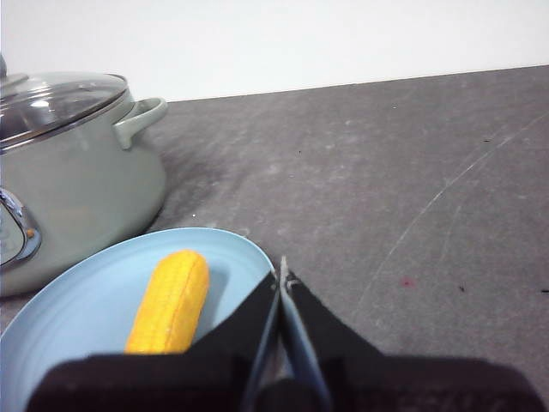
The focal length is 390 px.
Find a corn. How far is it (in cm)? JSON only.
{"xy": [168, 312], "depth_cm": 25.2}
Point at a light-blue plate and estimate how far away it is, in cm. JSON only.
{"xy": [81, 315], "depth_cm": 31.2}
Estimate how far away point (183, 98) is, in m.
0.842
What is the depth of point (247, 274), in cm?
31.9
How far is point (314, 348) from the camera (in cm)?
8.1
